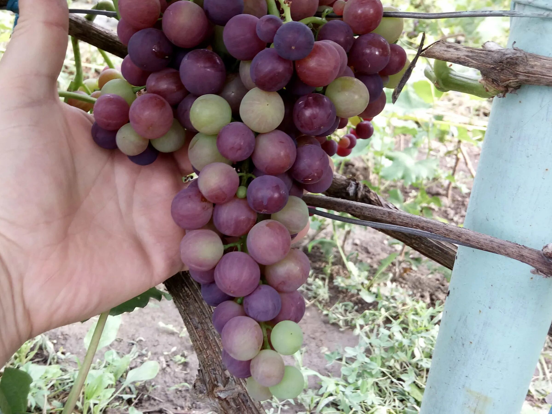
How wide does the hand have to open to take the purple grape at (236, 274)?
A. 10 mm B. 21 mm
B.
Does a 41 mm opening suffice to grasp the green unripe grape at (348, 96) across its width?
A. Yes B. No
A.
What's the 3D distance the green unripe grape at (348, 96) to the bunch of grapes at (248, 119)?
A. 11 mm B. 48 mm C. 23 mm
B.
